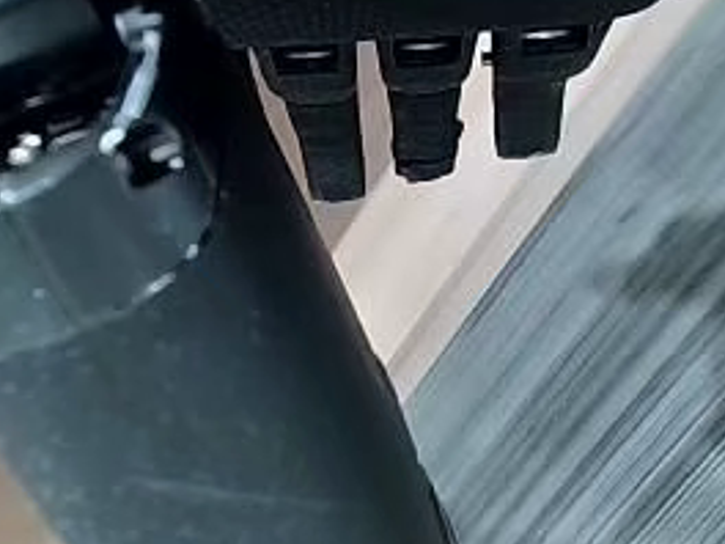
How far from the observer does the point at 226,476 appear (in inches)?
2.96

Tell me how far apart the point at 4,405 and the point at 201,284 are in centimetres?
1.9

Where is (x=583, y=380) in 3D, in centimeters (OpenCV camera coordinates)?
(16.9, 8.3, 65.9)

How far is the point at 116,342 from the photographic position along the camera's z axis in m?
0.066

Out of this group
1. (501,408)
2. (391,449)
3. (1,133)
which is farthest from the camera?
(501,408)

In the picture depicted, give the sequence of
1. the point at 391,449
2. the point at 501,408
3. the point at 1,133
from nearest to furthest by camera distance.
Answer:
the point at 1,133
the point at 391,449
the point at 501,408

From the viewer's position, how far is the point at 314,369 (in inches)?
3.08

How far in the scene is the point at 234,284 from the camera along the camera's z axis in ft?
0.231

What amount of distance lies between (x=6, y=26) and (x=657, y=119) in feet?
2.118

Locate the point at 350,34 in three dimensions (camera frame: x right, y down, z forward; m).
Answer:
(-0.001, -0.023, 0.080)

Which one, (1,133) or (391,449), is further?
(391,449)

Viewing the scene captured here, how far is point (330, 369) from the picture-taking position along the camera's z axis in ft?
0.263

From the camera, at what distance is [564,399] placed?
665mm

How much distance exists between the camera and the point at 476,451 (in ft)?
2.296

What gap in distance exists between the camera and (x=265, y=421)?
0.075m

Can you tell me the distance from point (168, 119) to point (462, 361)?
0.660 m

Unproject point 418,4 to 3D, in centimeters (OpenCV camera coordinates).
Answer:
(0.5, -2.4, 7.4)

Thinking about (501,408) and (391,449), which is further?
(501,408)

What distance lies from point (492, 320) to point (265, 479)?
0.635 m

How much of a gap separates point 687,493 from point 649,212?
205 mm

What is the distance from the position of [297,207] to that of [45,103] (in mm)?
25

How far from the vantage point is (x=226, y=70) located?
70 mm
